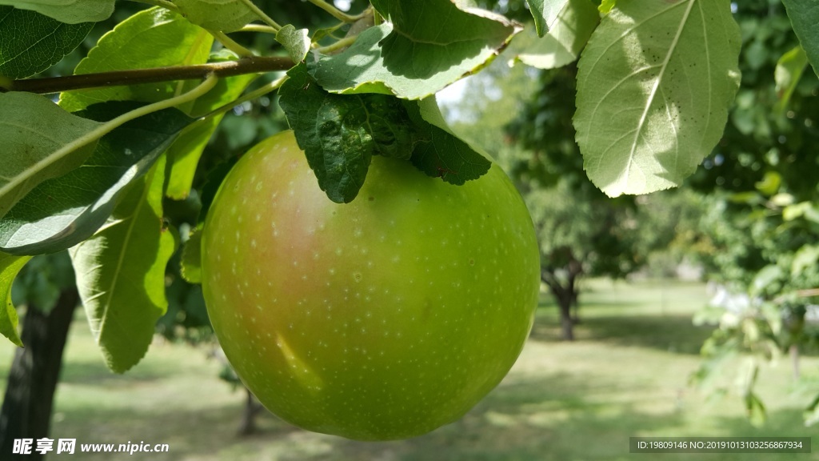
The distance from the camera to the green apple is 23 cm.
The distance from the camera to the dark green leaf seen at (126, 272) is 28 cm.
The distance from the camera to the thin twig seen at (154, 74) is 23 cm.
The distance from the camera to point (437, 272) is 23 cm.
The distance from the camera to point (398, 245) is 23 cm.
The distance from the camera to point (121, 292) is 28 cm.
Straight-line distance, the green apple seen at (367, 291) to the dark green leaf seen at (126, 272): 9 cm.
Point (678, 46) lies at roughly 24 cm from the camera.
